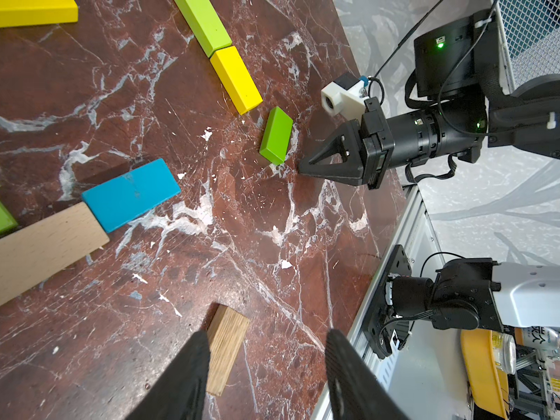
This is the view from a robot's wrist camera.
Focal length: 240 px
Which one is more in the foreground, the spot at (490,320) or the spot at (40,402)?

The spot at (40,402).

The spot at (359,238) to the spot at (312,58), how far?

11.3 inches.

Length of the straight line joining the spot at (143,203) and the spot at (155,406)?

5.6 inches.

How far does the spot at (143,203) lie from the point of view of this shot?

6.7 inches.

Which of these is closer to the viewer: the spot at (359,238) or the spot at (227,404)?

The spot at (227,404).

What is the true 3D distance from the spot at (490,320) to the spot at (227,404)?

13.3 inches.

